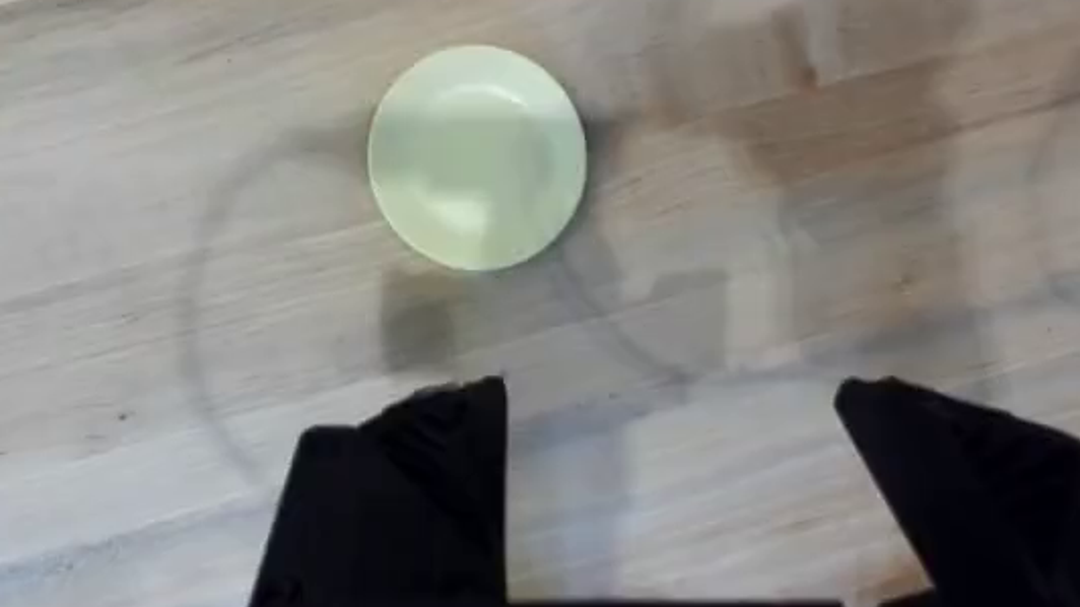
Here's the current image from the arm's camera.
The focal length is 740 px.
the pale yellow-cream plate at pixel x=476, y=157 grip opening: 11.6 centimeters
